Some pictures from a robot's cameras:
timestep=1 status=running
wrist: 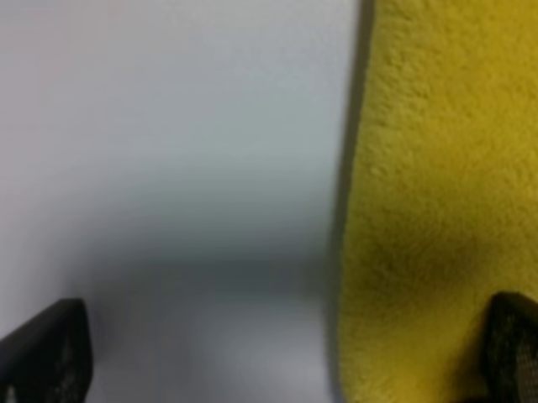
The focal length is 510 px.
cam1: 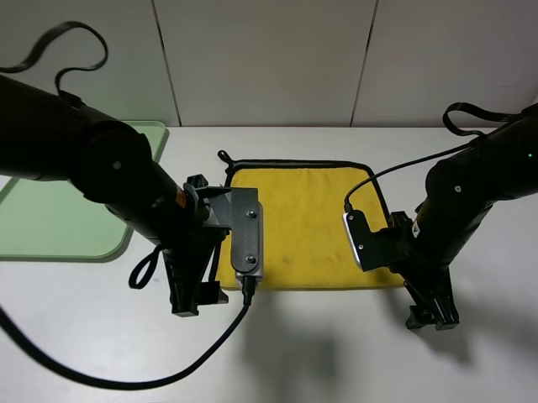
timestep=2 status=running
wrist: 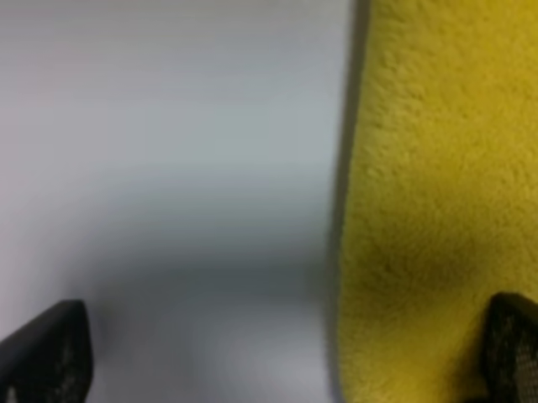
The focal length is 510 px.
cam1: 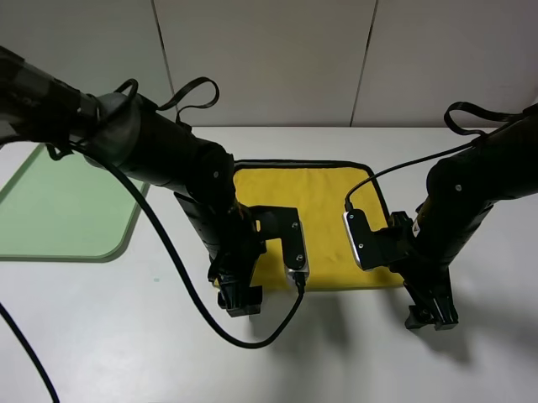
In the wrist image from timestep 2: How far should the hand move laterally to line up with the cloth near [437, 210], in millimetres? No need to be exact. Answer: 33 right
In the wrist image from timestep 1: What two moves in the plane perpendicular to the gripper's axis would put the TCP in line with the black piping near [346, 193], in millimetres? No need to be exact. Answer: 14 right and 32 up
